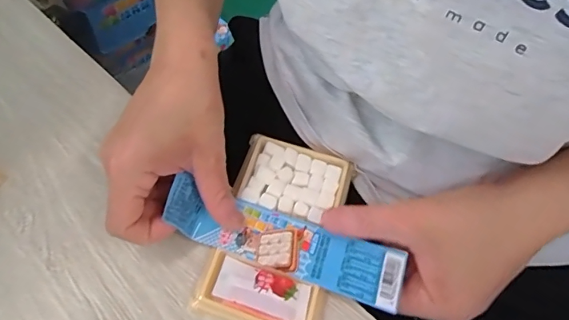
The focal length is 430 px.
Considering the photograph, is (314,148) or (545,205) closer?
(545,205)

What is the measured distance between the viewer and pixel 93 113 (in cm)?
33.5

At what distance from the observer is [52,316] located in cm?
26.2

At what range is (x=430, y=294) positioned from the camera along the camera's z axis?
0.901 feet

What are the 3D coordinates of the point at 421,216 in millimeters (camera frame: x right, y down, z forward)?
(78, 32, 271)

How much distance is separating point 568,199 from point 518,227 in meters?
0.029

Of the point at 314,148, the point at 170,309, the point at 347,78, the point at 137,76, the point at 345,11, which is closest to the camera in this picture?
the point at 345,11

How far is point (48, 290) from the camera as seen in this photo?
269 millimetres

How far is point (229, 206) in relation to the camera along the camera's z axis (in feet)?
0.927

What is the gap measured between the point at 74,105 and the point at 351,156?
22.6 cm

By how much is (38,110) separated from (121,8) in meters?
0.310

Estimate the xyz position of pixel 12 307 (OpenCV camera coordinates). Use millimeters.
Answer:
(-173, 94, 261)

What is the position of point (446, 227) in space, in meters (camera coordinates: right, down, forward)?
(0.089, 0.037, 0.263)

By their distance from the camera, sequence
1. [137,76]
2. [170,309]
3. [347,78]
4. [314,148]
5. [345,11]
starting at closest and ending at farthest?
1. [345,11]
2. [347,78]
3. [170,309]
4. [314,148]
5. [137,76]

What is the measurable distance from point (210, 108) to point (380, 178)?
0.441ft

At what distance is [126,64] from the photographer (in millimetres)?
689

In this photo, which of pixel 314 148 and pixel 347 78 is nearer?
pixel 347 78

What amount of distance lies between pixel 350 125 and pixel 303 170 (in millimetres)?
49

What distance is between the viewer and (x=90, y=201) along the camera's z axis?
0.967 ft

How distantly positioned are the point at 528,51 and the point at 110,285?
26.1 centimetres

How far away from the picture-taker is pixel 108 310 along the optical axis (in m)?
0.270

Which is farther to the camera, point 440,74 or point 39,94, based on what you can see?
point 39,94

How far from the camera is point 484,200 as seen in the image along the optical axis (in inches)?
10.31
